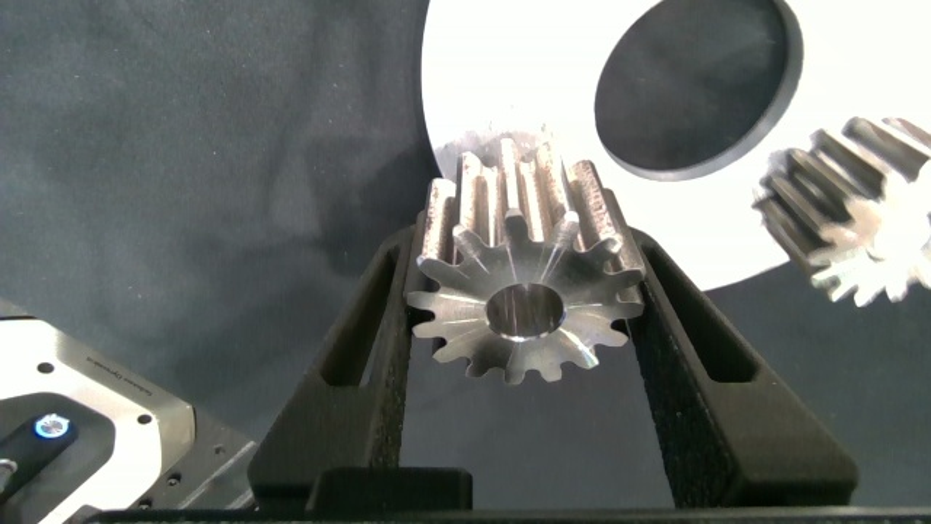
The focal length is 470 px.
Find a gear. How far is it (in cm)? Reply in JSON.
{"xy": [531, 261], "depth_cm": 8.9}
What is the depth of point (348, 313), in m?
0.09
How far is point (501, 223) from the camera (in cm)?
8.8
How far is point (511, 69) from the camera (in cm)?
11.9
